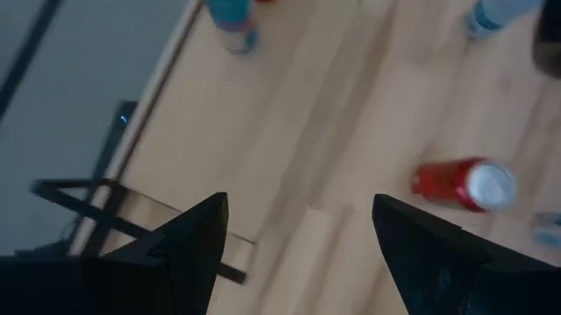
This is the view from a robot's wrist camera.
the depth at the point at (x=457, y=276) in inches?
2.6 in
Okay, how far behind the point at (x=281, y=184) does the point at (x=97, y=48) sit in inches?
35.2 in
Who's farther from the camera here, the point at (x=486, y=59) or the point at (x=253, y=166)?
the point at (x=486, y=59)
